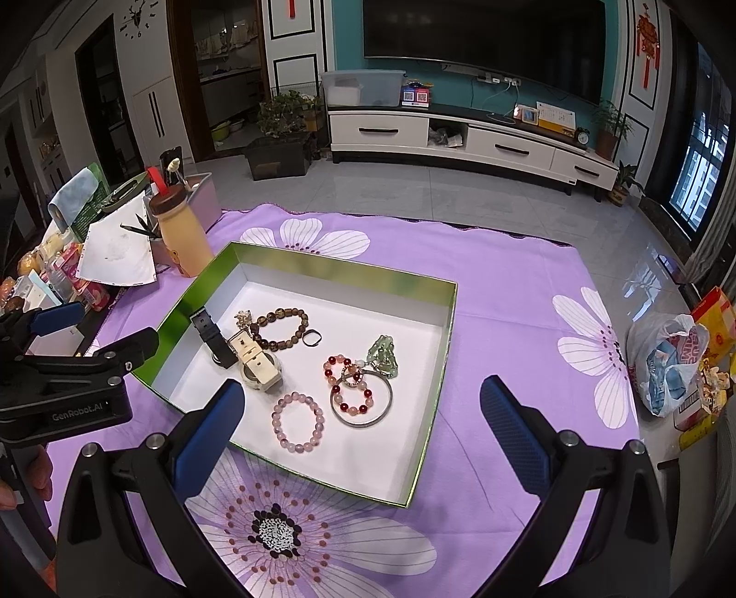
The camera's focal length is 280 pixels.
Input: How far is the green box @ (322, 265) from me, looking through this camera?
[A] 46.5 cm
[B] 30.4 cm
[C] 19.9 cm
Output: B
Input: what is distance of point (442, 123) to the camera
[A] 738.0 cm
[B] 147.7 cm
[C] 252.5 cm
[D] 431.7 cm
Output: B
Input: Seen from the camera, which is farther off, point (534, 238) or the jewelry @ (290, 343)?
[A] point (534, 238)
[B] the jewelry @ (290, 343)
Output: A
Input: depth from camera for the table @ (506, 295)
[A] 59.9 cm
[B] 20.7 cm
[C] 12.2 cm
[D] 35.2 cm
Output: D
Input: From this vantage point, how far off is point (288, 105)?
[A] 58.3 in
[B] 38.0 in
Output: A
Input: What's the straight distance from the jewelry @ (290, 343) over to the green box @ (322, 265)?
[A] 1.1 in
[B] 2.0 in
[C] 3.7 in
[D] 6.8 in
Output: C
